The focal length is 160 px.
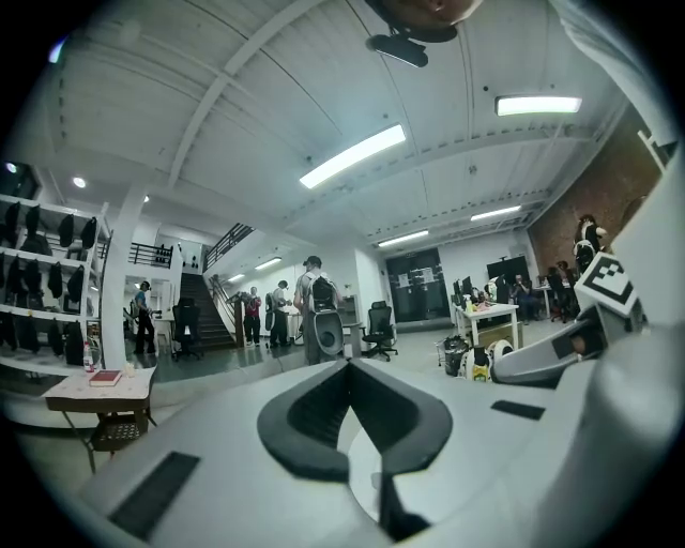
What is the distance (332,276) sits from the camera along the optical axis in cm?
363.3

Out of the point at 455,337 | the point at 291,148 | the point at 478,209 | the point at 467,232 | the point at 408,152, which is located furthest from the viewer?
the point at 467,232

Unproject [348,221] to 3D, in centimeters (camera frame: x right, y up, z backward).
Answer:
(7.5, 115.9, -328.8)

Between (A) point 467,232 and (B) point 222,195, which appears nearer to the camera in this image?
(B) point 222,195

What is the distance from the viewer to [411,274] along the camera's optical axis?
15.969 feet

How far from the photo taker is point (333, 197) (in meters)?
2.348

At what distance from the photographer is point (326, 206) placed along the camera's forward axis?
7.953 ft

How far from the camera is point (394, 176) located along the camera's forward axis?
6.227 feet

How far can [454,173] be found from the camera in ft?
6.671

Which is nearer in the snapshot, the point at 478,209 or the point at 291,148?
the point at 291,148

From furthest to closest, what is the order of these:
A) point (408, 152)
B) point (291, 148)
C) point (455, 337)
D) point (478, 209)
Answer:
1. point (478, 209)
2. point (455, 337)
3. point (408, 152)
4. point (291, 148)

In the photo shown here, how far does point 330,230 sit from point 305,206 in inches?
40.69

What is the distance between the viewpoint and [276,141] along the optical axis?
1385 millimetres

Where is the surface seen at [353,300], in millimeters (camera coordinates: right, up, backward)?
(184, -498, -3311)

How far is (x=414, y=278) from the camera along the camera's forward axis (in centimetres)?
481.1

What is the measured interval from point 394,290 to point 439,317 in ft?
5.303

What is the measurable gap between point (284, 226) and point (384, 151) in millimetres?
2133

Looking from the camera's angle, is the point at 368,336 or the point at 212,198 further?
the point at 368,336

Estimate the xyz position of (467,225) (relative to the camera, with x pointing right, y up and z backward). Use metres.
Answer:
(3.169, 1.324, -3.515)

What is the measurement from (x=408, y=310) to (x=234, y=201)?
511.7 cm

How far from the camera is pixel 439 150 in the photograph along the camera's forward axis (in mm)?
1585

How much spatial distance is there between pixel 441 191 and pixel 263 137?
9.351 ft

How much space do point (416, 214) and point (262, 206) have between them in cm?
306.9
